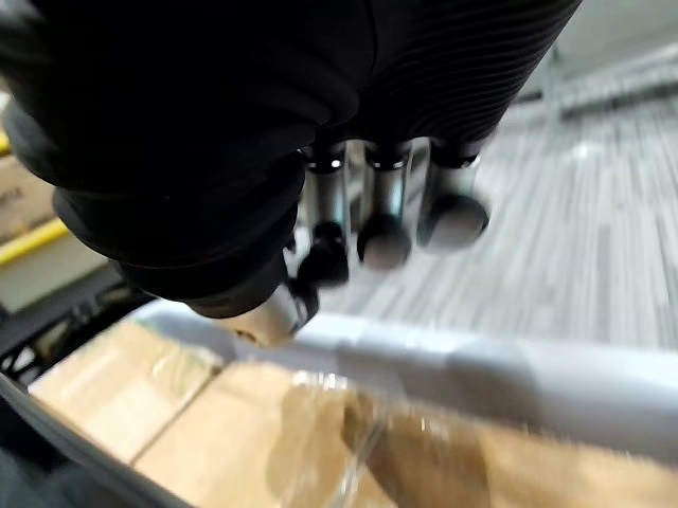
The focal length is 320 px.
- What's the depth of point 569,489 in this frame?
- About 2.6 inches
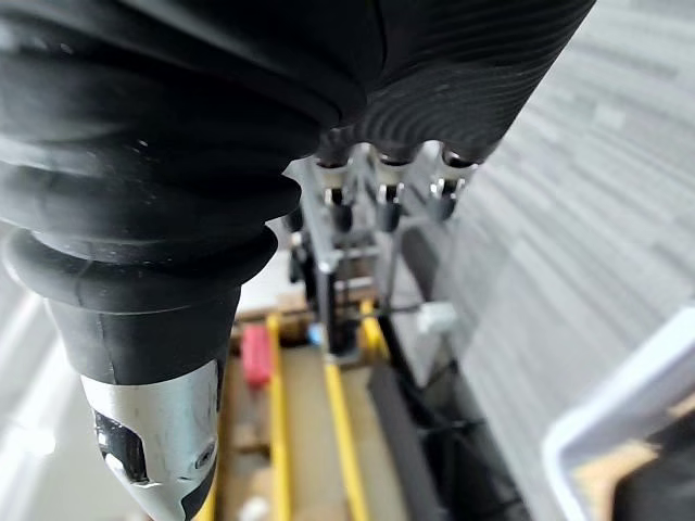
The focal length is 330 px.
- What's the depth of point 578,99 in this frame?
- About 31.7 inches
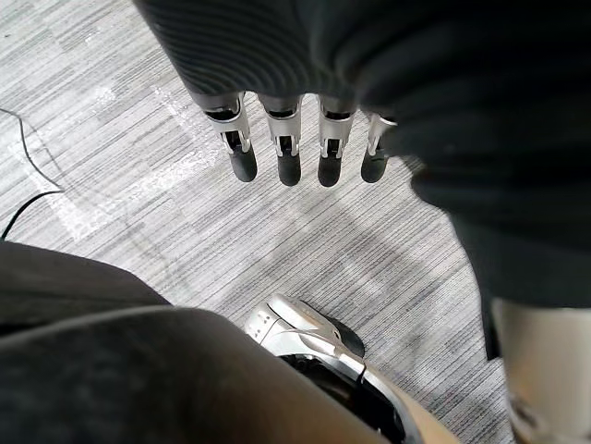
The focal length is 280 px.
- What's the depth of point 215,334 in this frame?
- About 3.2 inches
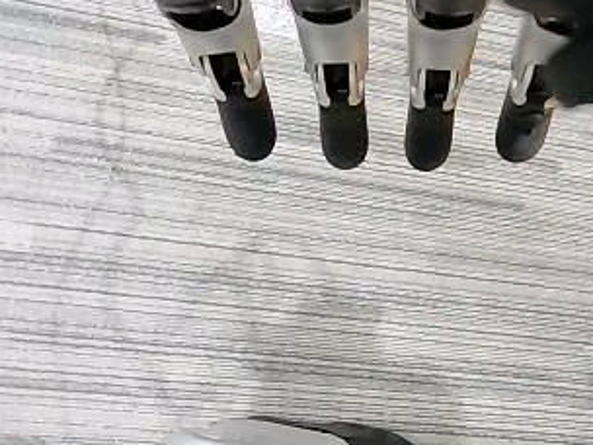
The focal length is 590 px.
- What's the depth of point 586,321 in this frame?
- About 24.6 inches
